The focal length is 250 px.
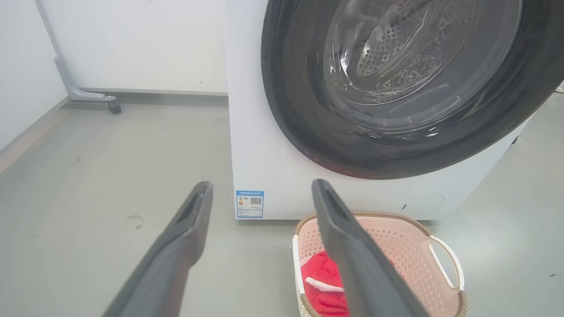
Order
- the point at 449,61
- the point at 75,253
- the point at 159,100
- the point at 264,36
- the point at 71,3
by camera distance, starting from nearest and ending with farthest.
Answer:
the point at 264,36
the point at 449,61
the point at 75,253
the point at 71,3
the point at 159,100

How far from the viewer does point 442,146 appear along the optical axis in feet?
1.532

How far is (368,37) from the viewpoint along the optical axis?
16.56 inches

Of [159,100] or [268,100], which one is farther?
[159,100]

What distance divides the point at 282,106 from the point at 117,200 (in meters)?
0.613

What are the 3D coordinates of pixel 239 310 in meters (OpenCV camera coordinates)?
(-0.092, 0.327, 0.517)

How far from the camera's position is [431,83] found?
0.456 metres

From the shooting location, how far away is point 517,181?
0.948 m

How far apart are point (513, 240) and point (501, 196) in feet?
0.647

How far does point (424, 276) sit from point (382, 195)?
19.6 centimetres

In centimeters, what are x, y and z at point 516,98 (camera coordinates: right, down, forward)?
(36.2, -9.3, 40.0)

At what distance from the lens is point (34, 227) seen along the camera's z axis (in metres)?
0.615

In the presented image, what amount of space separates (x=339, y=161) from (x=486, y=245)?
55.9cm

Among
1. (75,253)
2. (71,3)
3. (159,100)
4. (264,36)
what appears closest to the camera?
(264,36)

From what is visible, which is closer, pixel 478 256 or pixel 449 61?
pixel 449 61

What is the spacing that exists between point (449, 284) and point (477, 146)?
0.848 ft

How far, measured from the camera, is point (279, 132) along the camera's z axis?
491 millimetres

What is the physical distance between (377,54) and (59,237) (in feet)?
2.796

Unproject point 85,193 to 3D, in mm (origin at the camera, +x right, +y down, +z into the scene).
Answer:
(-608, 108, 729)

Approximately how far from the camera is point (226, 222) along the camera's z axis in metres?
0.694

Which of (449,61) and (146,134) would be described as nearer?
(449,61)

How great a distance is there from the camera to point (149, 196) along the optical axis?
0.742 m

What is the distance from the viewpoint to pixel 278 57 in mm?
378
